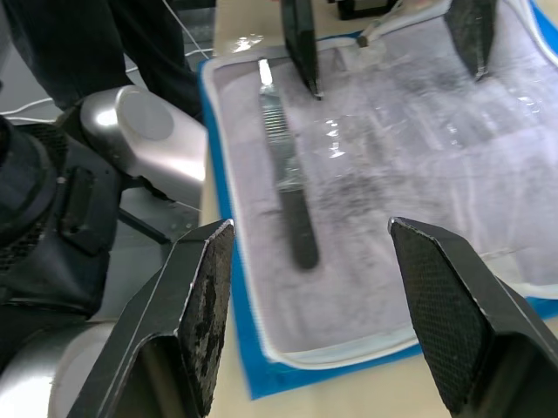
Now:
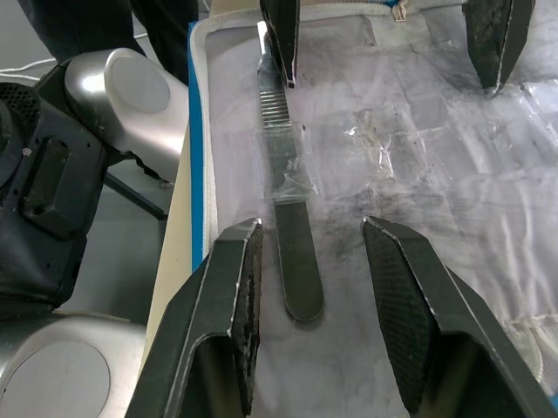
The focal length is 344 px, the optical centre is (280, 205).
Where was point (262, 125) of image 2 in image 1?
[266, 135]
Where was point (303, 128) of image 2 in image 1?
[296, 135]
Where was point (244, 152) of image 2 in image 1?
[254, 157]
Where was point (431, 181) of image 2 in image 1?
[397, 166]
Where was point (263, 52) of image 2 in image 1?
[259, 80]
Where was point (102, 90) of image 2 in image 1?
[115, 123]
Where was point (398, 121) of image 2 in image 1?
[368, 123]
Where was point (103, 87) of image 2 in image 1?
[115, 121]
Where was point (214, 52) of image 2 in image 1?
[221, 83]
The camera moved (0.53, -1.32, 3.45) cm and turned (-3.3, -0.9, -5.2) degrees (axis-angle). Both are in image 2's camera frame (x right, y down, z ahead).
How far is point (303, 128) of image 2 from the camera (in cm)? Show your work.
Same point in image 1: (296, 135)
Lens distortion: small
Without the rotation = (296, 135) rotated by (3.3, 0.9, 5.2) degrees = (309, 116)
Parallax in y = 116 - 128 = -12 px
Pixels from centre = 116 - 205 = -89 px
Depth = (focal length * move down - pixels from centre * move ahead) / parallax = (344 * (-1.32) - (-89) * 3.45) / (-12) = (-454.08 - (-307.05)) / (-12) = -147.03 / (-12) = 12.3 cm
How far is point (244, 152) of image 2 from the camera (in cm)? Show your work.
Same point in image 1: (254, 157)
Lens distortion: small
Without the rotation = (254, 157) rotated by (3.3, 0.9, 5.2) degrees = (265, 135)
Parallax in x = 265 - 244 = 21 px
Pixels from centre = 265 - 280 = -15 px
Depth = (focal length * move right - pixels from centre * move ahead) / parallax = (344 * 0.53 - (-15) * 3.45) / 21 = (182.32 - (-51.75)) / 21 = 234.07 / 21 = 11.1 cm
